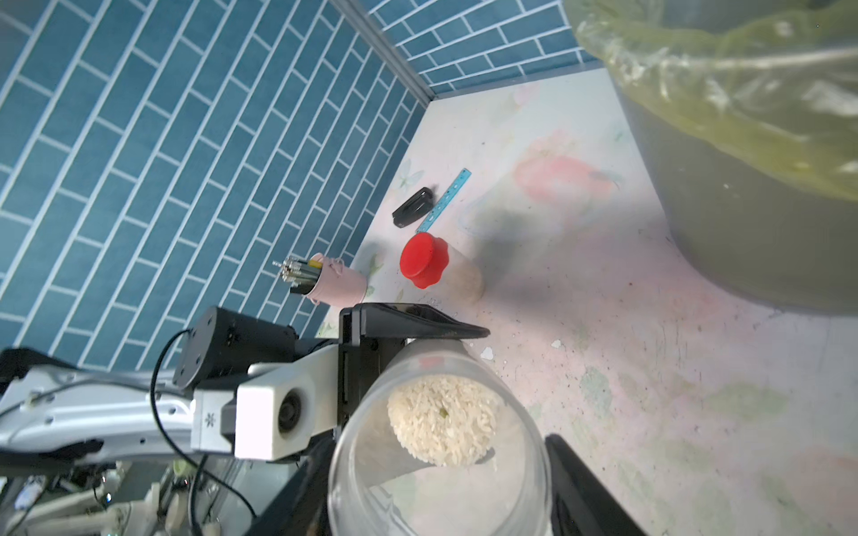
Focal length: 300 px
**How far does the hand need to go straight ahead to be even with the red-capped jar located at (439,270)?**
12.1 in

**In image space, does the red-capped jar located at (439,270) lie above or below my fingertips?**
above

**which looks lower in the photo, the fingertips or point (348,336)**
the fingertips

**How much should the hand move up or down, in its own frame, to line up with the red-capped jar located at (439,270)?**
3.4 in down

